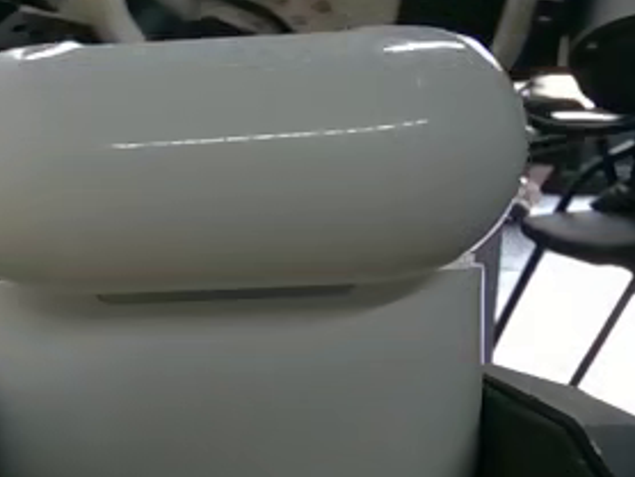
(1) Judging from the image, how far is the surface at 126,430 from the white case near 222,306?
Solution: 1.5 centimetres
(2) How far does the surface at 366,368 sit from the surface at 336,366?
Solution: 0.3 centimetres
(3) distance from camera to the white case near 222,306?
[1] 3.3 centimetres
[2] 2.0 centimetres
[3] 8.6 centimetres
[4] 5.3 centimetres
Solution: 3
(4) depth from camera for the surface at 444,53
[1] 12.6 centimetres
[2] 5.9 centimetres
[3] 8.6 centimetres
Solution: 3
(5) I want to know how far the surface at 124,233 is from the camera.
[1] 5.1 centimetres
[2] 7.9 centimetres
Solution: 2
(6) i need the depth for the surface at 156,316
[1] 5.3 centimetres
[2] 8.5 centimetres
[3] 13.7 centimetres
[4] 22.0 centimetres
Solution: 2
